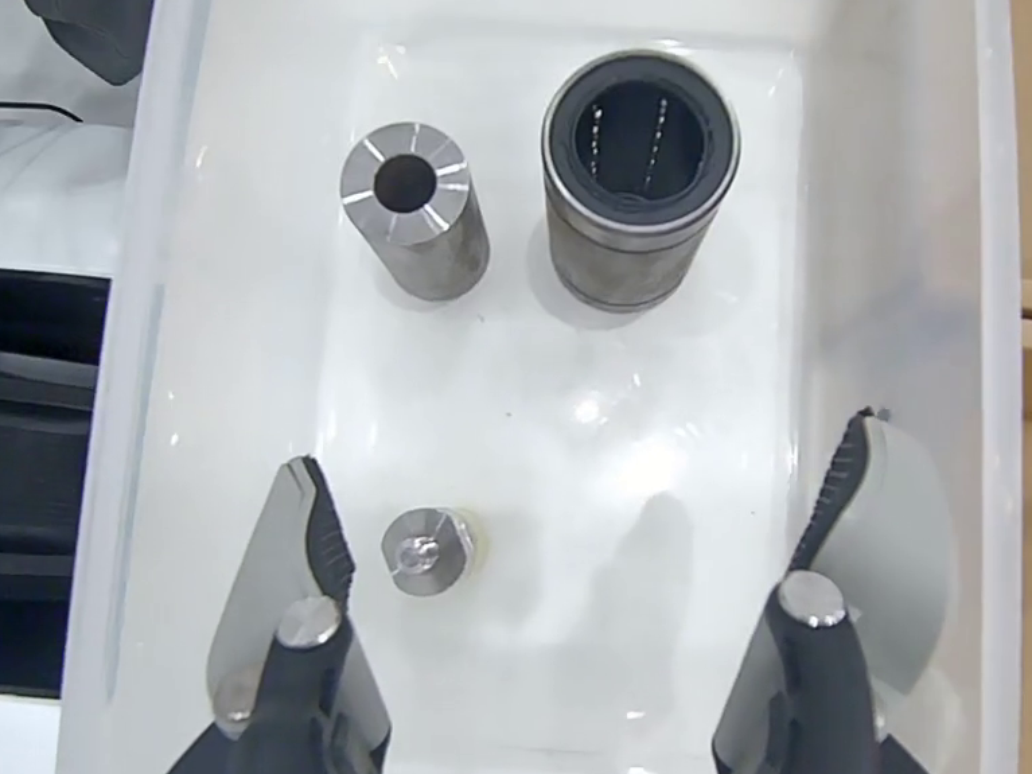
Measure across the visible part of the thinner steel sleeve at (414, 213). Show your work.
Real span ≈ 3.4 cm
Endpoints: (364, 239), (471, 185)
Apparent span = √((471 - 364)² + (239 - 185)²) = 120 px
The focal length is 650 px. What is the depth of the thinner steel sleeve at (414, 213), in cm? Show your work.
Distance from the camera = focal length × real span / apparent span = 650 × 3.4 / 120 = 18.4 cm
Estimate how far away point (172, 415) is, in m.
0.147
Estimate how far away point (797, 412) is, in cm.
23.0
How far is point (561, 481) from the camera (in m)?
0.228
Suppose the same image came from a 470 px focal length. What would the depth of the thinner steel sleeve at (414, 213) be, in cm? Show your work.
Distance from the camera = focal length × real span / apparent span = 470 × 3.4 / 120 = 13.3 cm
